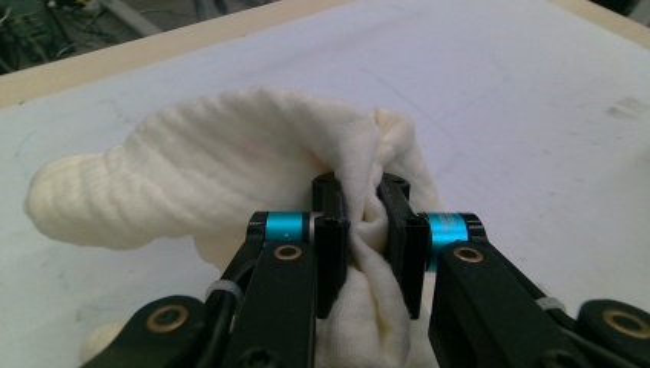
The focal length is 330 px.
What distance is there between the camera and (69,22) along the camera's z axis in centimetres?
142.4

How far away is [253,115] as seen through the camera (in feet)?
0.34

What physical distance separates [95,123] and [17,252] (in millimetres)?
109

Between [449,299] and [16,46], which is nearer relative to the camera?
[449,299]

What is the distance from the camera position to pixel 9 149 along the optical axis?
239 mm

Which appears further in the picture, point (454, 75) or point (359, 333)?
point (454, 75)

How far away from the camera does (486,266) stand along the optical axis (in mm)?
65

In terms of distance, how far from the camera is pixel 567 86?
0.34m

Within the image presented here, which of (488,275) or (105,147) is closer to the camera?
(488,275)

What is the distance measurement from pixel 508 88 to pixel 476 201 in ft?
0.51

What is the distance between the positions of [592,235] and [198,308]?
0.28 m

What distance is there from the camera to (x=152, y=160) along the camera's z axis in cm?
12.4

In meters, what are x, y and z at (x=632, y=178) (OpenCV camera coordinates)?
(0.250, -0.005, 0.268)

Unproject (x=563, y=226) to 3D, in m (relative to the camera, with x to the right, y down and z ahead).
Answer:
(0.170, 0.030, 0.236)

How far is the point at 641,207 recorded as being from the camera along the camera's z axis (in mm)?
251

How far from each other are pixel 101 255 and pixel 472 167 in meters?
0.27

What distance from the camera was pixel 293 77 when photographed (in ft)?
1.02

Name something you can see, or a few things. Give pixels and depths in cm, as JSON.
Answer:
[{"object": "cream cloth", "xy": [192, 184], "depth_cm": 11.8}]
